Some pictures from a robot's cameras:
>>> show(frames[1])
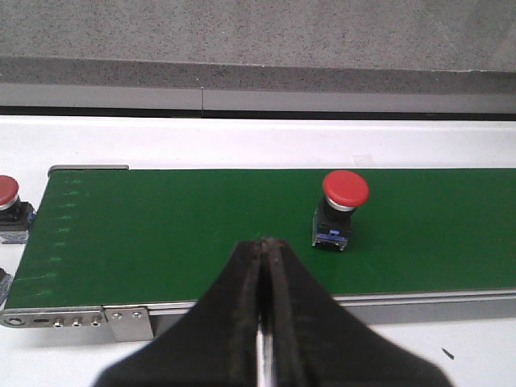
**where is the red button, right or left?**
Right.

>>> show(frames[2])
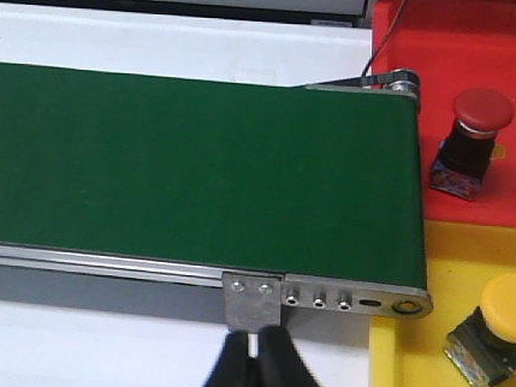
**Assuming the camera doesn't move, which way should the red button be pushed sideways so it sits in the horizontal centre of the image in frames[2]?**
Left.

